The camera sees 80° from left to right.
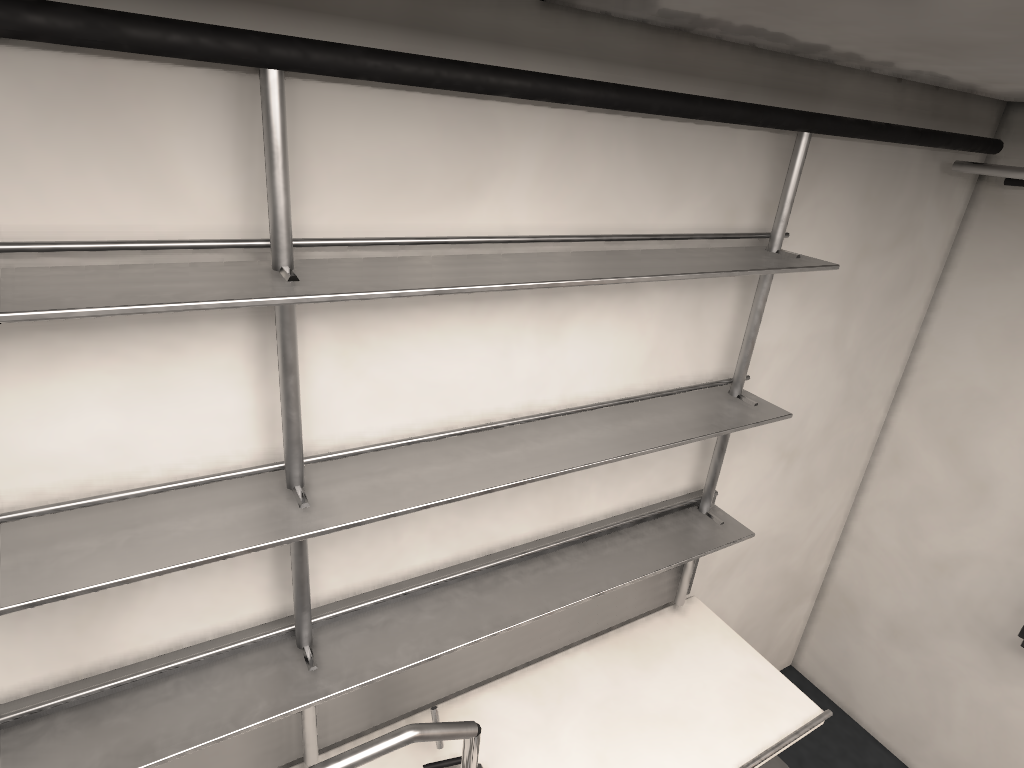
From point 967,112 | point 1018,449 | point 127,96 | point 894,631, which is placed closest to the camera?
point 127,96

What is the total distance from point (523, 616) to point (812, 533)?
1755 mm

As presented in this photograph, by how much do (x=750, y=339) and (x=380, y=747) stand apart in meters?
1.402

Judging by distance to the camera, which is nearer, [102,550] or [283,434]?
[102,550]

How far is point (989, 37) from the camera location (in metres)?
1.070

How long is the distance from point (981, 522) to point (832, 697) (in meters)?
1.235

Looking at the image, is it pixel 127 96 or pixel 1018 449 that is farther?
pixel 1018 449

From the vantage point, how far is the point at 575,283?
1.180 meters

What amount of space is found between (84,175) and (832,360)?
7.328 ft

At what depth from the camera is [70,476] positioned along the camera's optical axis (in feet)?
3.521

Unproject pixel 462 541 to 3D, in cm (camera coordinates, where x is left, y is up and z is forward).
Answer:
(13.2, -41.9, 162.6)

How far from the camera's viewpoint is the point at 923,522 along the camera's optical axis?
254.6cm

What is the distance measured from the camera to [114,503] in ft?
3.678

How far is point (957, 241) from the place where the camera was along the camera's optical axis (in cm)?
230.7

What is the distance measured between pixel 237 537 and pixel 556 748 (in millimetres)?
1132

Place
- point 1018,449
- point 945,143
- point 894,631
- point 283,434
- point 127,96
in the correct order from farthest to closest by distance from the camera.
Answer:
point 894,631, point 1018,449, point 945,143, point 283,434, point 127,96

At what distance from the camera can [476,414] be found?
147.9 cm

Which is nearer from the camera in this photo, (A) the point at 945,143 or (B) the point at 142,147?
(B) the point at 142,147

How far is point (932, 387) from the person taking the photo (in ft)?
8.033

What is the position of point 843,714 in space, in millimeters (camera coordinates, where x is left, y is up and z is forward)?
(-1606, -1601, 2961)

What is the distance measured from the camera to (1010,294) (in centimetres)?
218.8

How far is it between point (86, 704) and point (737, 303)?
1.850 meters

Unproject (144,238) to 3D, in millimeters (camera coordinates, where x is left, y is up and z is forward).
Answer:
(594, 235, 988)
